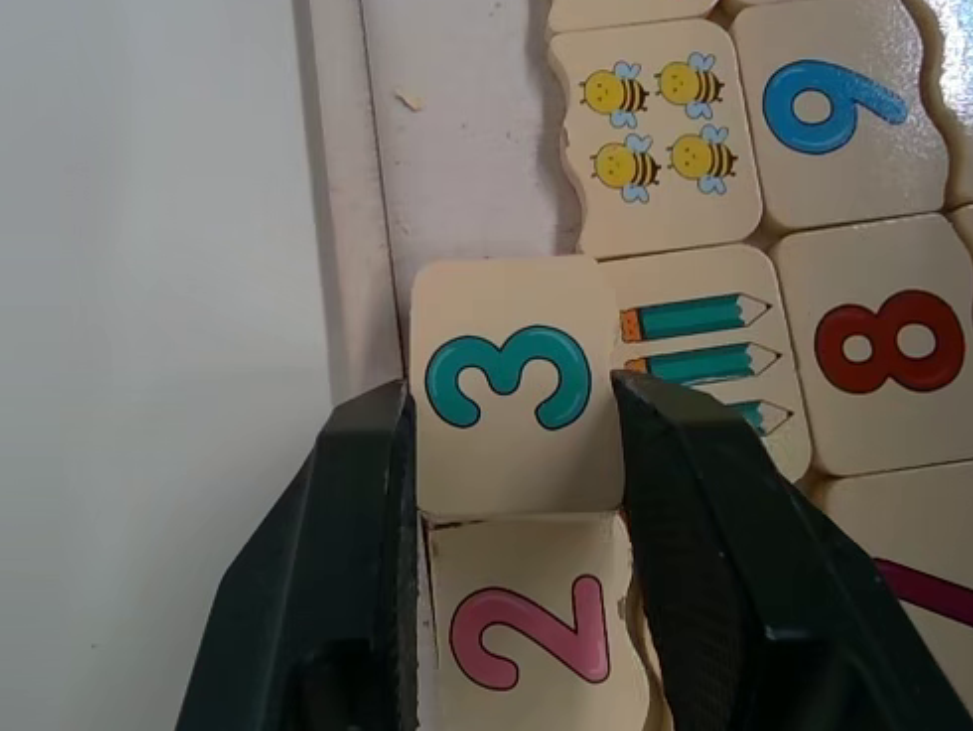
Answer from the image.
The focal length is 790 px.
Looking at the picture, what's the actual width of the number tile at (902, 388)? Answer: 2.6 cm
